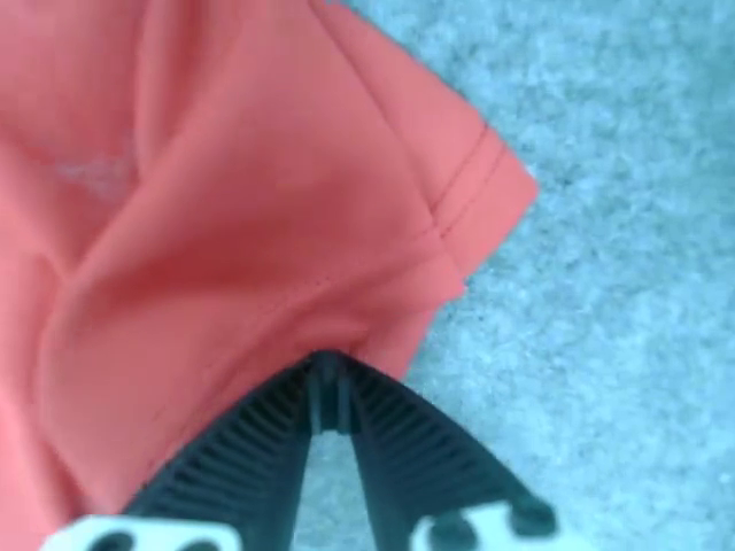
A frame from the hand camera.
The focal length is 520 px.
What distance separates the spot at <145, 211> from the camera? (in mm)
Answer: Depth: 120 millimetres.
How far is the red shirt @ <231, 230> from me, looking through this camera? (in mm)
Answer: 122 millimetres.
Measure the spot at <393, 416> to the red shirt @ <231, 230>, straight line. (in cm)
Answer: Straight line: 5.7 centimetres.
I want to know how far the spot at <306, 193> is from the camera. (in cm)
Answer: The camera is 11.8 centimetres from the spot at <306, 193>.
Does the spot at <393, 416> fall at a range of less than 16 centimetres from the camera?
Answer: yes
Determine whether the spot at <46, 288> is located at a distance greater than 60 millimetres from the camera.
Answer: yes
